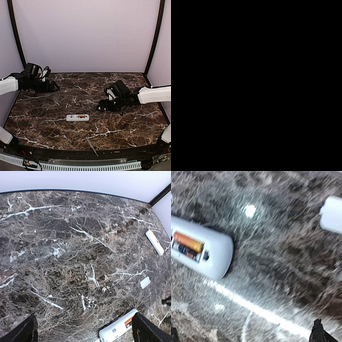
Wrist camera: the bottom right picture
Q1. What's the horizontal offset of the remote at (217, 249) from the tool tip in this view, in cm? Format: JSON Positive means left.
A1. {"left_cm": 2.5}

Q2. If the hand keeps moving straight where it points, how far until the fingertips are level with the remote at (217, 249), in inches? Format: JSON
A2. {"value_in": 3.1}

